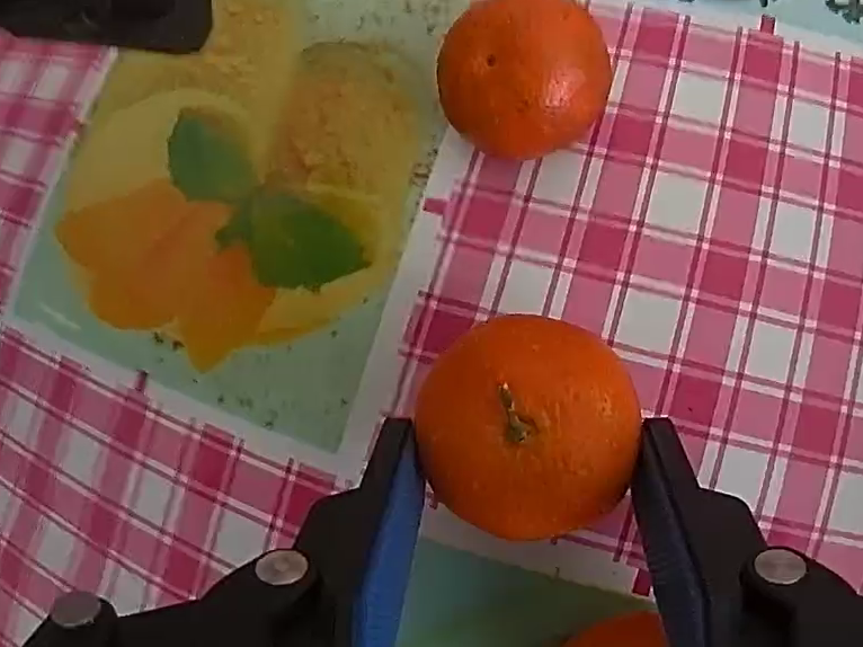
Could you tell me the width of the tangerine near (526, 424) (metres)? 0.037 metres wide.
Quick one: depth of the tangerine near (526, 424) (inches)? 4.1 inches.
